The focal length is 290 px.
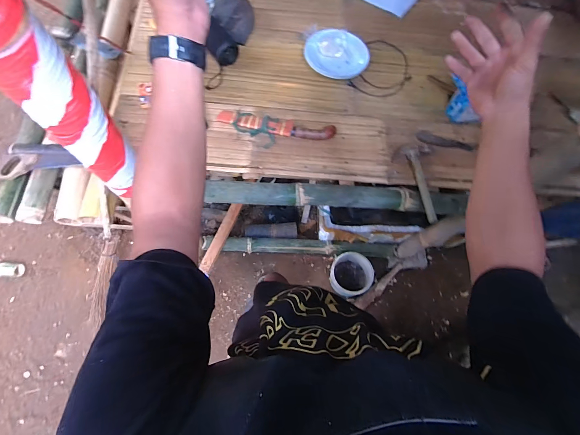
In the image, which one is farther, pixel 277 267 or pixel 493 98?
pixel 277 267

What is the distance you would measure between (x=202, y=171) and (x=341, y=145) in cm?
65.8

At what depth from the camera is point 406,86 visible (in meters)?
1.070

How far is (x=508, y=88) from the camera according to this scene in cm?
39.3

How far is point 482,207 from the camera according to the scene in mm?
422

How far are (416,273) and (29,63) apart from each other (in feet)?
5.394

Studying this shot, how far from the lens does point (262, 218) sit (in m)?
1.616

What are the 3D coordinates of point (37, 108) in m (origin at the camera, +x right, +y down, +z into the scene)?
(-0.441, -0.191, 0.498)

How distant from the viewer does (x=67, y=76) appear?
1.609 feet

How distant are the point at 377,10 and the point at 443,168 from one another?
2.691 feet

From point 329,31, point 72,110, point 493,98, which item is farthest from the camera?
point 329,31

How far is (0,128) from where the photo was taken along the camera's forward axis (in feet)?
6.147

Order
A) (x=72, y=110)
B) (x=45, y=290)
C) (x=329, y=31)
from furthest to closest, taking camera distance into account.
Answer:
(x=45, y=290) → (x=329, y=31) → (x=72, y=110)

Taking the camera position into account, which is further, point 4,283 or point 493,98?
point 4,283

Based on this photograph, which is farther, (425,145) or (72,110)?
(425,145)

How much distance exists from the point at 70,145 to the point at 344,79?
2.859 ft

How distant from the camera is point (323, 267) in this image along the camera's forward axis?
1534 millimetres

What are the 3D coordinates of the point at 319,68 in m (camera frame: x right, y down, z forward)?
(0.108, -0.545, 1.043)

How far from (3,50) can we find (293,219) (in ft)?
3.934

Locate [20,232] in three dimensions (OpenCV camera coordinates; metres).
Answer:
(-1.506, 0.084, 1.592)

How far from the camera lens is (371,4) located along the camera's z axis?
4.138 ft

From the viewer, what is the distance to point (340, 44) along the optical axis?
1.049m

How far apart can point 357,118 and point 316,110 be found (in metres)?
0.146
